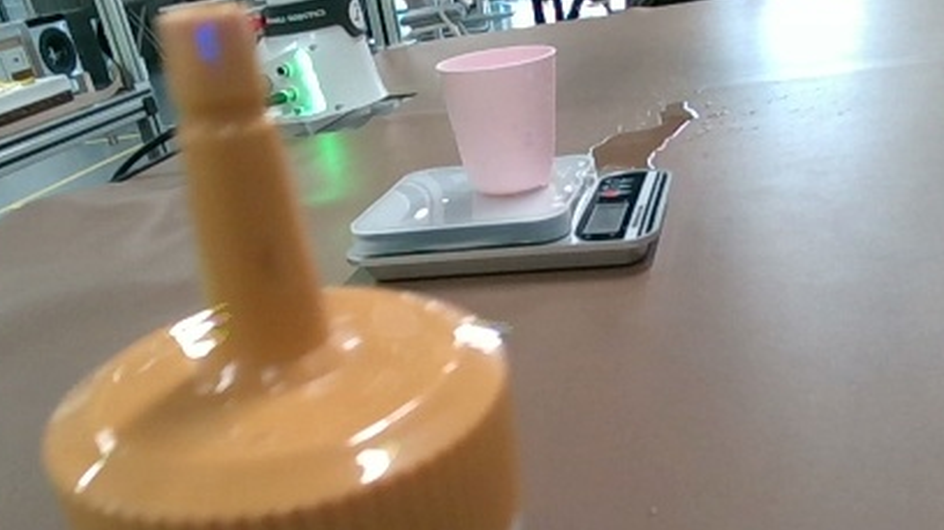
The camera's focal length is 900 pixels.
Suppose the camera were aimed squarely at the cup. Which way, left or right, should it pan to center the orange nozzle cap @ (x=283, y=450)?

left

Moving straight from the camera at a steady speed, which of the cup or the orange nozzle cap @ (x=283, y=450) would be reached later?

the cup

Would a gripper entering from the left border of the photo reach the orange nozzle cap @ (x=283, y=450) sooner than one entering from the right border?

yes

Turn the image a quarter turn anticlockwise: which of the orange nozzle cap @ (x=283, y=450) or the cup is then nearer the right-hand edge?

the orange nozzle cap

Cropping away the upper part of the picture bit by bit, which of the cup or the orange nozzle cap @ (x=283, y=450) is the last to remain?

the orange nozzle cap

